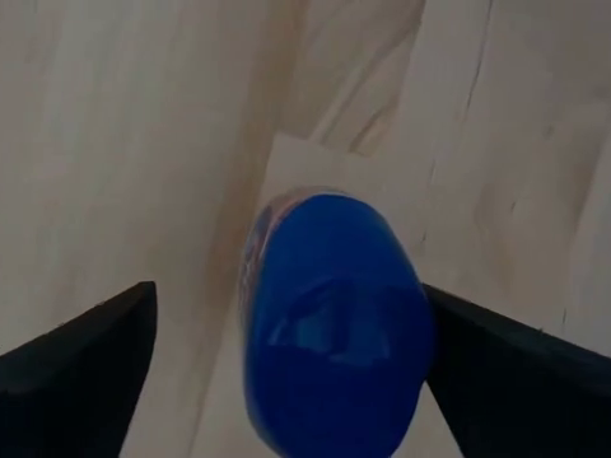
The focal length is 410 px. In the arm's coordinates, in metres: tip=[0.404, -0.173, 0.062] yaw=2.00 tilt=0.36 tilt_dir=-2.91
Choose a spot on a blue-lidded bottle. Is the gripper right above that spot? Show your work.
Blue-lidded bottle: pixel (336, 311)
Spot straight below the gripper: (287, 304)
Error right in the image: about 0.007 m
Error up in the image: about 0.002 m
Image right, in the arm's axes = (cos(yaw), sin(yaw)) = (cos(2.00), sin(2.00)) = (-0.416, 0.909)
Image up, in the arm's axes = (-sin(yaw), cos(yaw)) = (-0.909, -0.416)
Move = error right * image right + error up * image up = 0.007 * (-0.416, 0.909) + 0.002 * (-0.909, -0.416) = (-0.005, 0.006) m
Target = tip + move = (0.404, -0.173) + (-0.005, 0.006) = (0.399, -0.167) m
Length of the move = sqrt((-0.005)^2 + 0.006^2) = 0.008 m
Lined up (within 0.02 m)? 0.008 < 0.02, so yes
